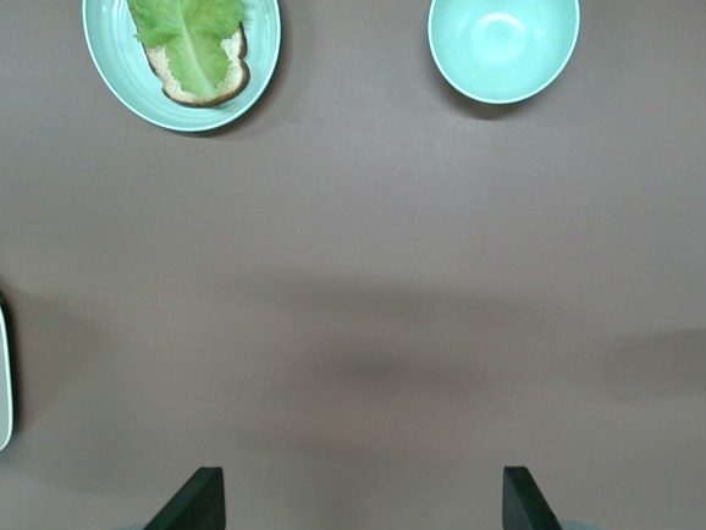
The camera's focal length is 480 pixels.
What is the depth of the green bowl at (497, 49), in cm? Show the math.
True size ≈ 12.9 cm
Opposite edges: (431, 51), (572, 51)
Size in pixels = 572 - 431 = 141 px
Distance = focal length · true size / size in pixels = 480 · 12.9 / 141 = 43.9 cm
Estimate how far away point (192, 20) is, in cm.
45.3
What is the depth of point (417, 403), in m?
0.565
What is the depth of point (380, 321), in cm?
54.6
